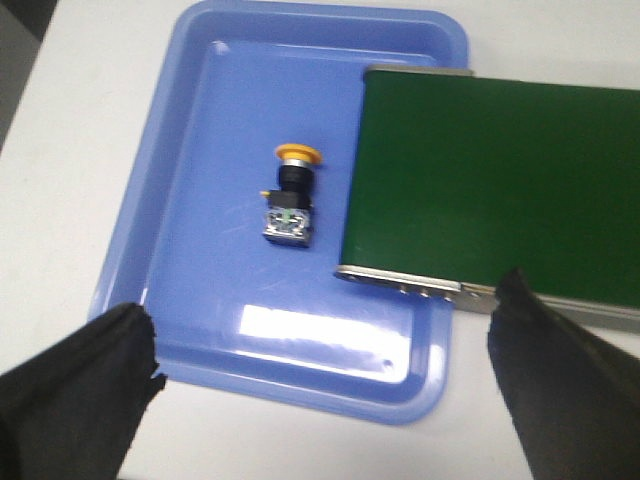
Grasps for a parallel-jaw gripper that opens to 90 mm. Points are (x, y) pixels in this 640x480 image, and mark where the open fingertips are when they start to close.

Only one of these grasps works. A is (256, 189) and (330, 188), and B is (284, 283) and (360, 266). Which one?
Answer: A

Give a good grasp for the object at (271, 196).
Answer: [[255, 198], [327, 205]]

